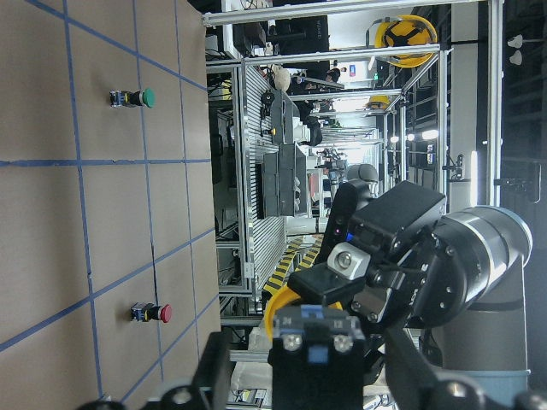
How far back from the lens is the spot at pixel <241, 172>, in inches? 78.4 in.
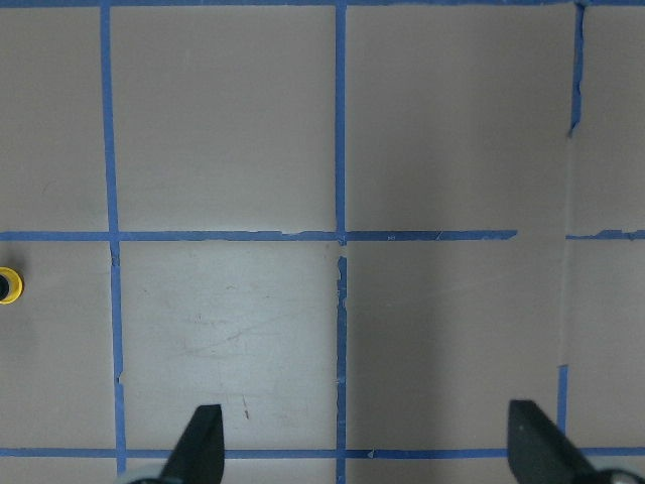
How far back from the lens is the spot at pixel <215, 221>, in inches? 19.3 in.
